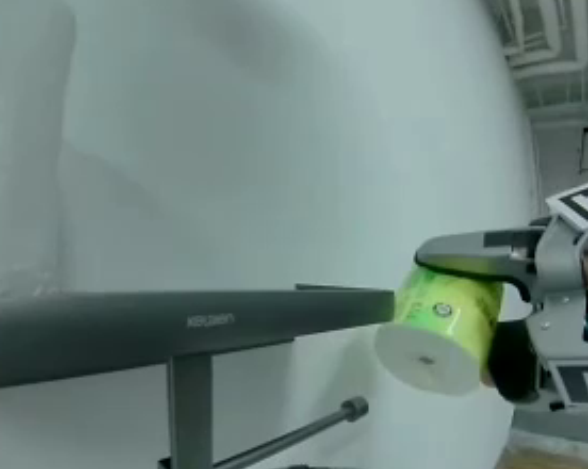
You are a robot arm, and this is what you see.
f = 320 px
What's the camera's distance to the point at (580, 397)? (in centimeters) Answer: Around 14.0 cm
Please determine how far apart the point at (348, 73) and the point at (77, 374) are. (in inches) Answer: Around 14.9 in
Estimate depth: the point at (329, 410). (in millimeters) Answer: Around 284 mm
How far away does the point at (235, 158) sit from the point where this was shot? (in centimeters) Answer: Around 23.8 cm
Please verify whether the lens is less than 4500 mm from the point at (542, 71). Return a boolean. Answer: True
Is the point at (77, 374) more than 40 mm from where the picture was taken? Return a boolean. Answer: True
